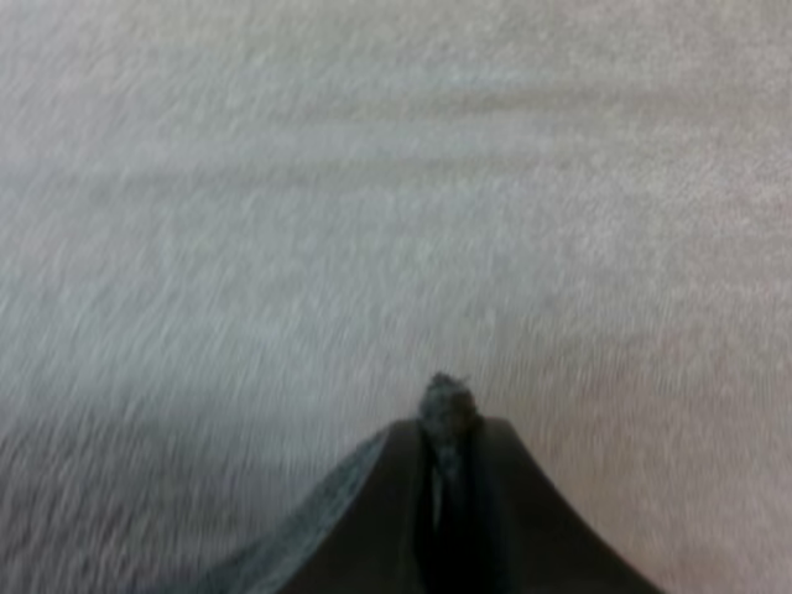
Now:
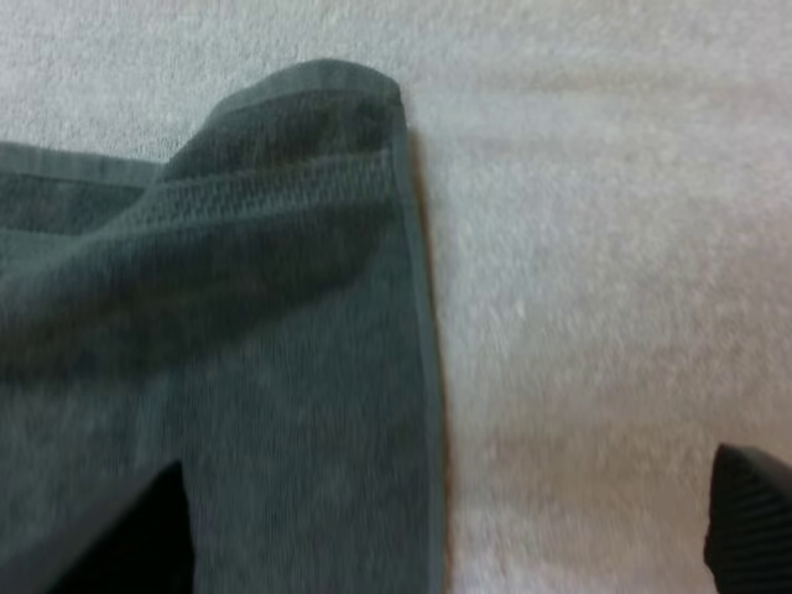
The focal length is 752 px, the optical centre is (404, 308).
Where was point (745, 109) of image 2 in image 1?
[657, 113]
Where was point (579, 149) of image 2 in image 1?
[518, 161]
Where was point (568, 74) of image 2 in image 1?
[495, 96]
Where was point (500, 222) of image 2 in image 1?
[457, 234]
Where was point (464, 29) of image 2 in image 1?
[390, 62]
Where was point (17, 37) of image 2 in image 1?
out of view
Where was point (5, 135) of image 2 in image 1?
out of view
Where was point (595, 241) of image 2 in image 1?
[550, 243]
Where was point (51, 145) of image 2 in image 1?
out of view
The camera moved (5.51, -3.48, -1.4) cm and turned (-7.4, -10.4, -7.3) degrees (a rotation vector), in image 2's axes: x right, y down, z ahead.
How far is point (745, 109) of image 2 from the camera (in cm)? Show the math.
In image 1: (657, 113)
Lens distortion: small
Corrected for the turn = (657, 113) rotated by (7.4, 10.4, 7.3) degrees = (869, 31)
Disparity in x = 869 - 745 = 124 px
Pixels from centre = 869 - 404 = 465 px
Depth = (focal length * move right - pixels from centre * move ahead) / disparity = (752 * 5.51 - 465 * (-1.4)) / 124 = (4143.52 - (-651)) / 124 = 4794.52 / 124 = 38.7 cm
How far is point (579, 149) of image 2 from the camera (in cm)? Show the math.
In image 1: (518, 161)
Lens distortion: small
Corrected for the turn = (518, 161) rotated by (7.4, 10.4, 7.3) degrees = (696, 73)
Disparity in x = 696 - 579 = 117 px
Pixels from centre = 696 - 404 = 292 px
Depth = (focal length * move right - pixels from centre * move ahead) / disparity = (752 * 5.51 - 292 * (-1.4)) / 117 = (4143.52 - (-408.8)) / 117 = 4552.32 / 117 = 38.9 cm
